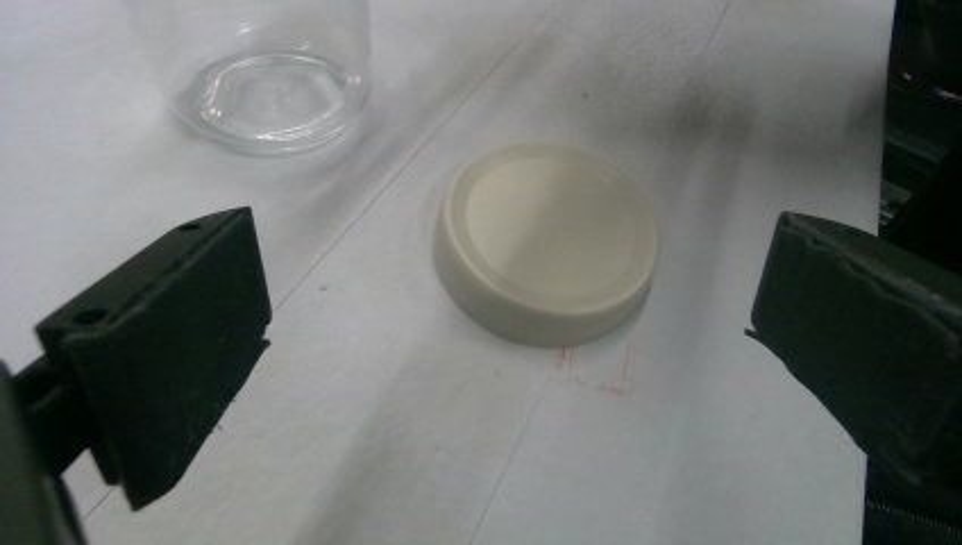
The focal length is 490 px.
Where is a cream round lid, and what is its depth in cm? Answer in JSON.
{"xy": [547, 241], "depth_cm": 17.4}
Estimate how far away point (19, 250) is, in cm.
16.5
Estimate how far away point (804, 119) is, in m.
0.27
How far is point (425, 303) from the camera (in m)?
0.18
